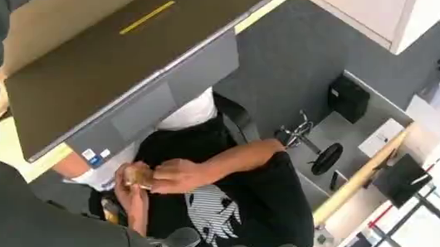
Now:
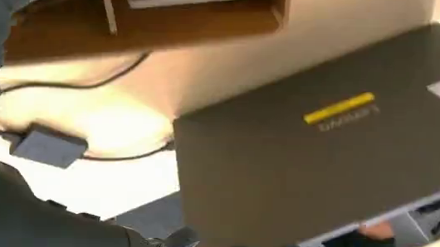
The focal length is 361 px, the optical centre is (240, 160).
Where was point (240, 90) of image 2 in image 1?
[64, 38]
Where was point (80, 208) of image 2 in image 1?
out of view
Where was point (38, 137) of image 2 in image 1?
out of view
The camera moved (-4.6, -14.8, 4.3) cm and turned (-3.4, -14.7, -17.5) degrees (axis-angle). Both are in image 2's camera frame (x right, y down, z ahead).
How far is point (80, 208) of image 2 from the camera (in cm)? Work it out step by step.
In image 1: out of view, so can't triangulate
Depth ≈ 57.6 cm
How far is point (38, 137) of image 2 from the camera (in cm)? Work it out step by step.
In image 1: out of view, so can't triangulate
Depth ≈ 40.1 cm
